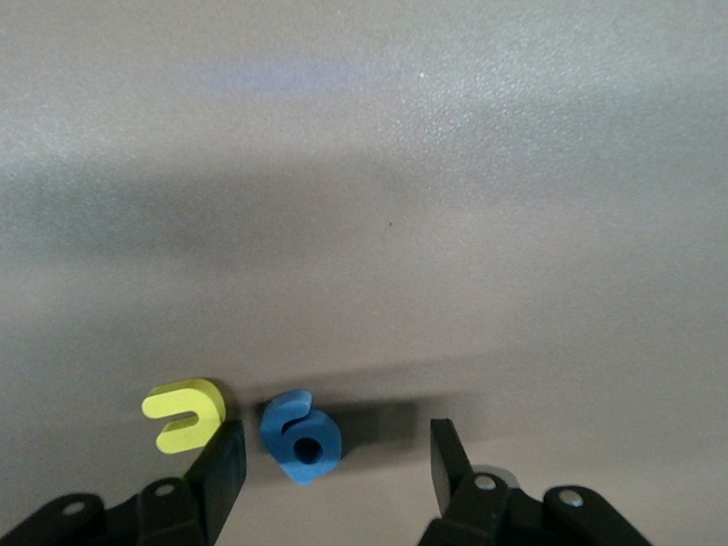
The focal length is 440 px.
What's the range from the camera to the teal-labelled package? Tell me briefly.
I can't spot any teal-labelled package.
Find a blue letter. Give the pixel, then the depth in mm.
<300, 435>, 155 mm
